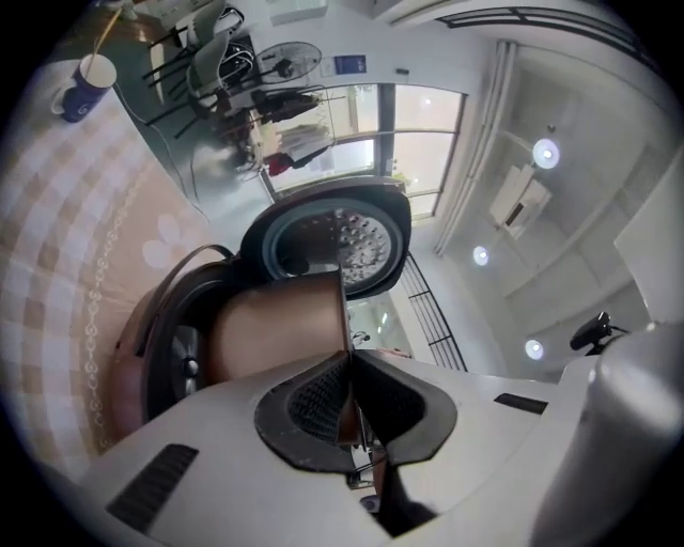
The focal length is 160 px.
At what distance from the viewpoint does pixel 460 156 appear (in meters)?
2.90

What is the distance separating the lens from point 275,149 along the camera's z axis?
2239 mm

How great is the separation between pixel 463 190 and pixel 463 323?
377.3 cm

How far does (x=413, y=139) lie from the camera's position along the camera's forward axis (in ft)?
8.76

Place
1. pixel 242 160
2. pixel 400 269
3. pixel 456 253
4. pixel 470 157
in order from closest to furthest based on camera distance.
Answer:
pixel 400 269, pixel 242 160, pixel 470 157, pixel 456 253

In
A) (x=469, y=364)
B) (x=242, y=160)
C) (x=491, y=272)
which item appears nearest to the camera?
(x=242, y=160)

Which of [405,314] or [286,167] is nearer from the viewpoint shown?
[286,167]

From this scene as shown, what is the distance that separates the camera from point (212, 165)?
4.136ft

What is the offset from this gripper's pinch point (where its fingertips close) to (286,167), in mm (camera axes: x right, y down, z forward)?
(-996, -1773, 2165)

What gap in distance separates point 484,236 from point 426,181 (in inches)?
102.35

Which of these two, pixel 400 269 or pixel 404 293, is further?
pixel 404 293

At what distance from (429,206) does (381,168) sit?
7.413ft

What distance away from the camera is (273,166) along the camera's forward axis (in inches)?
88.18

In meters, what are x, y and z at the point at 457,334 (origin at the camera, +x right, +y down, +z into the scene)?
(3.227, 1.826, 4.073)

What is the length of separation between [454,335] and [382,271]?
5198 mm

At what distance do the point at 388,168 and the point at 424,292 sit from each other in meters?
3.68

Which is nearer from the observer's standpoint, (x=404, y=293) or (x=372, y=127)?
(x=372, y=127)

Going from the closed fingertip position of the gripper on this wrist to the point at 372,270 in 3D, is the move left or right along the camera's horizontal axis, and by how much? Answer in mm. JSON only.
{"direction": "right", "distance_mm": 37}

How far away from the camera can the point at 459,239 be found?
5.28m

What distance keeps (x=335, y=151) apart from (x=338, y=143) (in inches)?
6.16

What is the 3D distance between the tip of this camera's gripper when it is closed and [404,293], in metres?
5.00

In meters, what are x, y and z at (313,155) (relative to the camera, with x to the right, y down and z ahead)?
(-0.538, -1.852, 2.203)

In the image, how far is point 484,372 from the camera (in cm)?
343.0

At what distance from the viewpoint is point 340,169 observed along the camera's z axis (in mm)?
2990

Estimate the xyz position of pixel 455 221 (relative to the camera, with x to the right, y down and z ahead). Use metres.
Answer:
(3.175, -1.513, 4.165)

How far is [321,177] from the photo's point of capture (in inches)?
119.76

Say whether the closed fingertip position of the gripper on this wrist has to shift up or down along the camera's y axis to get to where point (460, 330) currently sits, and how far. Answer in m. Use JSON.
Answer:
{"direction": "down", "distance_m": 1.665}
